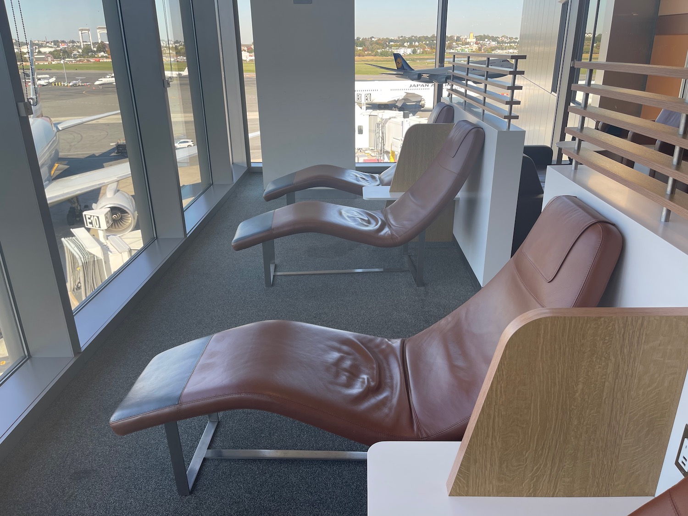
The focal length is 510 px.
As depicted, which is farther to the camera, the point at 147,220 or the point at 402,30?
the point at 402,30

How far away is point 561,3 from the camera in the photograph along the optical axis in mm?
5688

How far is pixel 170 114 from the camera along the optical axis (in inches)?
145

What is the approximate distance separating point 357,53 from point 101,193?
3635 mm

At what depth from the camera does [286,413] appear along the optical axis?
1504 millimetres

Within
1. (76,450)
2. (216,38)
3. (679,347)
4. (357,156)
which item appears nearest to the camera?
(679,347)

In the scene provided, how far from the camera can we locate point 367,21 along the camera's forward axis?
5605 mm

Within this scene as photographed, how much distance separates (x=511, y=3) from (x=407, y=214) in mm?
3857

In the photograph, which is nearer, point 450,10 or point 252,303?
point 252,303

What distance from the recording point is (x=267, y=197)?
13.8 feet

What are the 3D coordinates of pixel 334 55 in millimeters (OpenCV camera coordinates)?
(-94, -1937, 4887)

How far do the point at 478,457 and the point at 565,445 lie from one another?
0.18 meters

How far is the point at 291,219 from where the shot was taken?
3.07 meters

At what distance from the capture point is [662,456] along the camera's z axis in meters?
1.05

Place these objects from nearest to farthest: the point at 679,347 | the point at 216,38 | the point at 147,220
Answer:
the point at 679,347 < the point at 147,220 < the point at 216,38

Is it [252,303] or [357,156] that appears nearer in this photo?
[252,303]

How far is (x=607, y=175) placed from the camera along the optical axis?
1.40m

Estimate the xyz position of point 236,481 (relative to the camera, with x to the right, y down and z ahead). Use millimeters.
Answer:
(-375, 780, 1782)

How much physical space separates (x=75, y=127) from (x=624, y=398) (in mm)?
2841

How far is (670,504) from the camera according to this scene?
800 mm

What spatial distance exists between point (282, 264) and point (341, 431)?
223 cm

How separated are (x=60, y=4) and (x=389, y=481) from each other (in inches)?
113

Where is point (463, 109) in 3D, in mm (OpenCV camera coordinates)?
(858, -1063, 3658)
